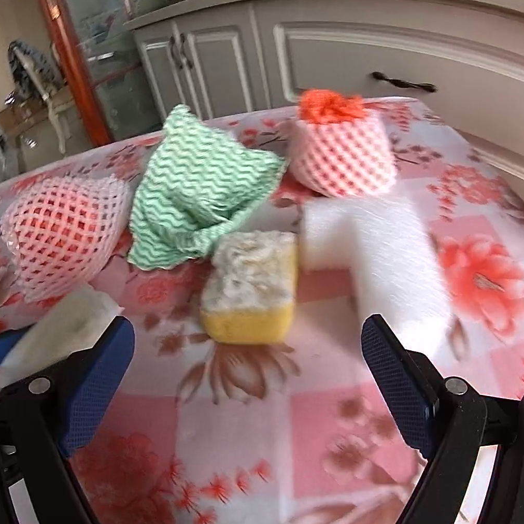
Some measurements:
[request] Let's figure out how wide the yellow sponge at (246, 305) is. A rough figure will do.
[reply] 48 mm.
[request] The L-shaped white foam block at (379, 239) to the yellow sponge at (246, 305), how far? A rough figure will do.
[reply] 74 mm.
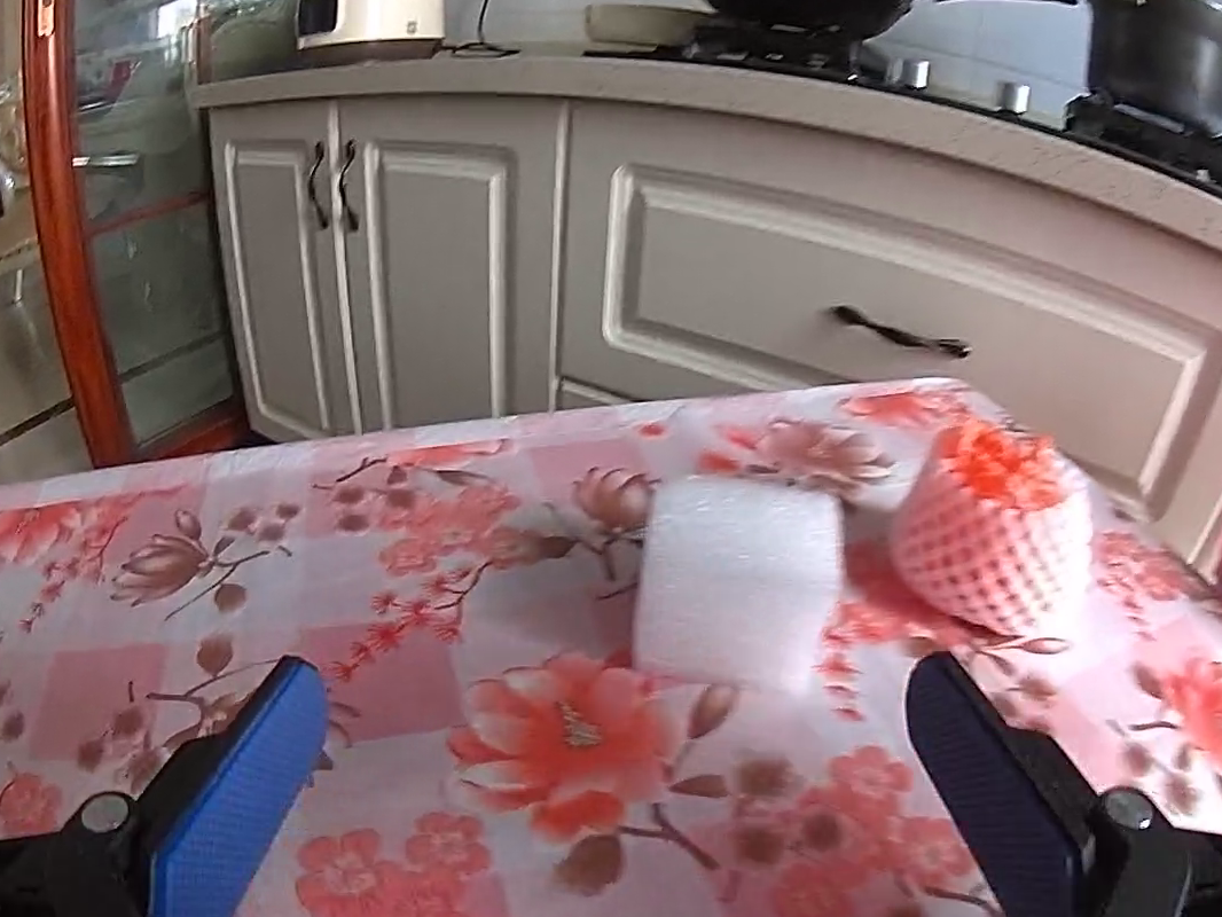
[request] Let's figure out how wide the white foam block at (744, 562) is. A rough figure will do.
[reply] 66 mm.
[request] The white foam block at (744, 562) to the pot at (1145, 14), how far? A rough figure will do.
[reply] 785 mm.
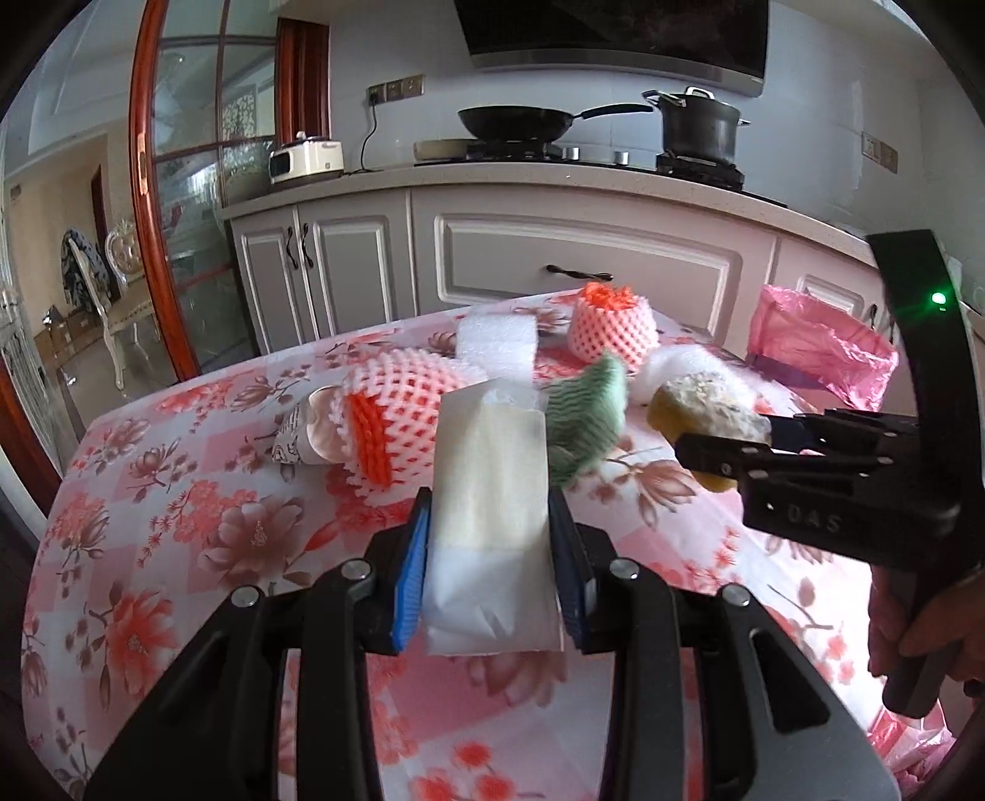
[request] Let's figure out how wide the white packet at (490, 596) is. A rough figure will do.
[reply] 35 mm.
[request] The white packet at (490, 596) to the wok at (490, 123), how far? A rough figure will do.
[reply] 986 mm.
